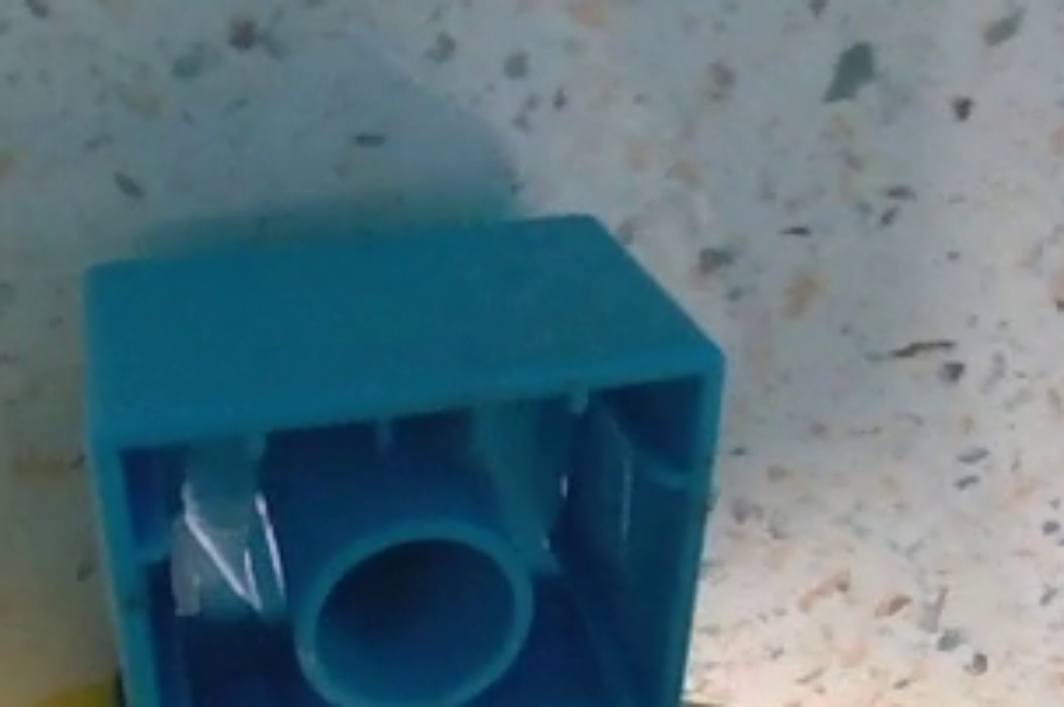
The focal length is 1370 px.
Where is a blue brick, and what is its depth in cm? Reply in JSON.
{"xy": [404, 463], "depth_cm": 7.3}
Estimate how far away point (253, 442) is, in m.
0.08
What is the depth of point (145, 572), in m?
0.07
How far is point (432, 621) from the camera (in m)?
0.08
